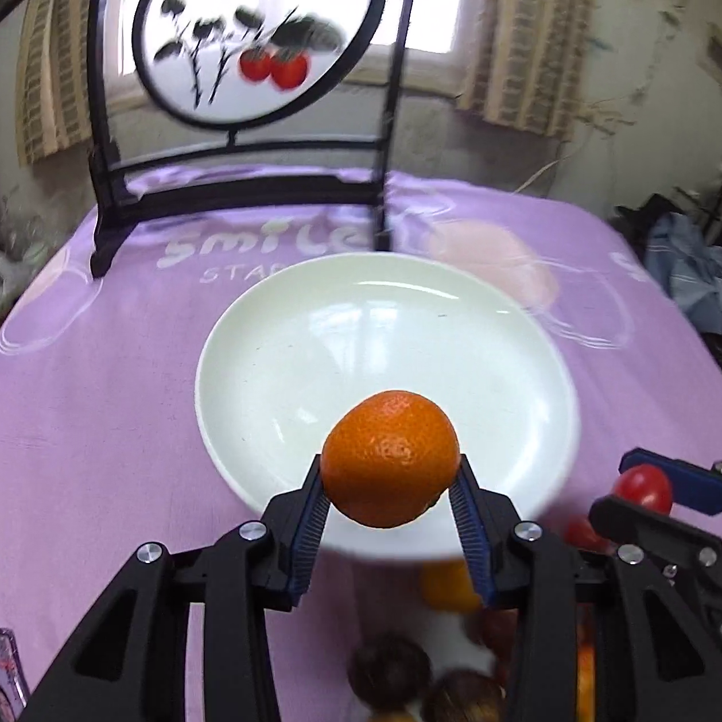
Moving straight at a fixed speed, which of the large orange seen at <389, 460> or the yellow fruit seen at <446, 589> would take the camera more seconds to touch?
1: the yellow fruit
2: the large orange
1
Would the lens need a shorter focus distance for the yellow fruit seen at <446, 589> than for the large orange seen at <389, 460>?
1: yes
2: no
2
